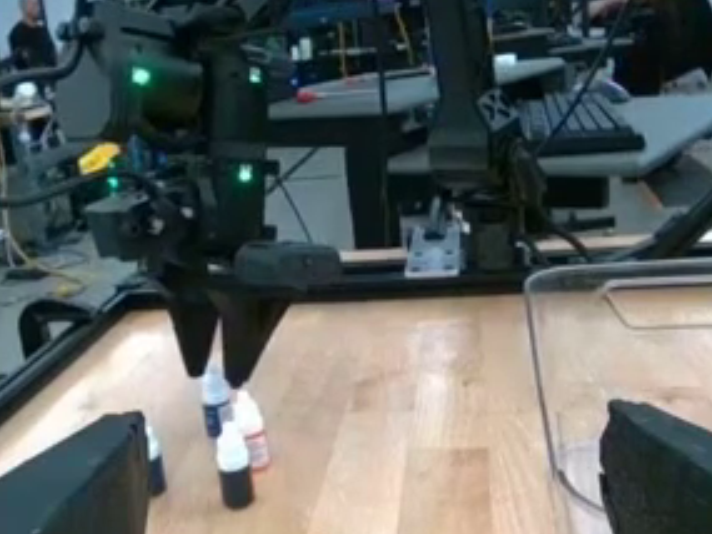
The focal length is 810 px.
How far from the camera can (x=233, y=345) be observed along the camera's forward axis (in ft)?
1.609

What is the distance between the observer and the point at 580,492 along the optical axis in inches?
17.14

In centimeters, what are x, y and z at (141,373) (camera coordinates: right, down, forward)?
(-17.5, 8.6, 64.2)

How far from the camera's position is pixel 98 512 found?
82 mm

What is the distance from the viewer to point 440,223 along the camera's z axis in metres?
0.863

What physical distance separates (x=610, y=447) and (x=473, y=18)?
24.68 inches

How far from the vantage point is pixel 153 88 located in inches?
17.09

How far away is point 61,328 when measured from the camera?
721 mm

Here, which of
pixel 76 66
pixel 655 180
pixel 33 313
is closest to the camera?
pixel 76 66

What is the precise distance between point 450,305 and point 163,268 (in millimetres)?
312

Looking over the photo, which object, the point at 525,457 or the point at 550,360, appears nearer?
the point at 525,457

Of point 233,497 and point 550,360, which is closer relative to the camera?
point 233,497

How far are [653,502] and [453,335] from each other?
1.901 feet

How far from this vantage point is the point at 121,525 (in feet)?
0.294

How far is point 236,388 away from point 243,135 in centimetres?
15.5

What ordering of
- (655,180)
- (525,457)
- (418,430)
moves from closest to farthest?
(525,457) → (418,430) → (655,180)

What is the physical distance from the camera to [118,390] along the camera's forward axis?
61.2 centimetres

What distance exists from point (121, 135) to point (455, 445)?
267 millimetres

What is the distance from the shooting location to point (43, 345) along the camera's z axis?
729 mm

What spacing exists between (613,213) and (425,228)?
0.292 m

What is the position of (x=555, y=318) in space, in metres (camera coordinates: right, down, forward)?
(0.165, 0.043, 0.689)

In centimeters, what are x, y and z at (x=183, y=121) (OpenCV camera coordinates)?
(-9.9, -8.3, 45.7)

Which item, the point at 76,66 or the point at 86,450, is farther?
the point at 76,66
